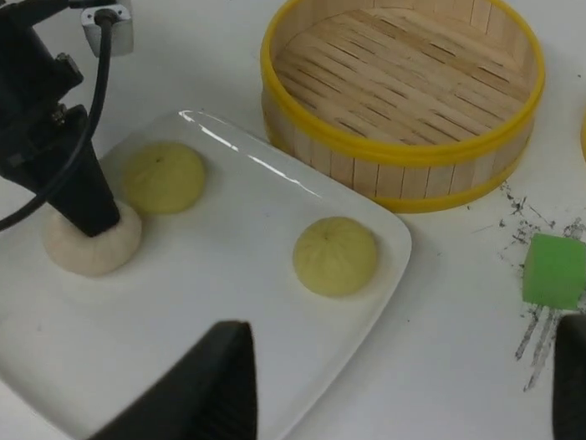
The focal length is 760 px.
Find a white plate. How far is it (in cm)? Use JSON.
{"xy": [79, 338], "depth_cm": 47.7}
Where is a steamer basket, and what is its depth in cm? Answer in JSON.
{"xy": [403, 74], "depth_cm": 62.7}
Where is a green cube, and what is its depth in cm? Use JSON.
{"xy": [555, 265], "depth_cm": 49.7}
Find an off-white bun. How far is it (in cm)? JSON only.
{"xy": [91, 257], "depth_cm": 49.1}
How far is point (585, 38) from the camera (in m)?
0.712
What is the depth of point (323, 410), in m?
0.457
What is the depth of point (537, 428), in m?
0.456
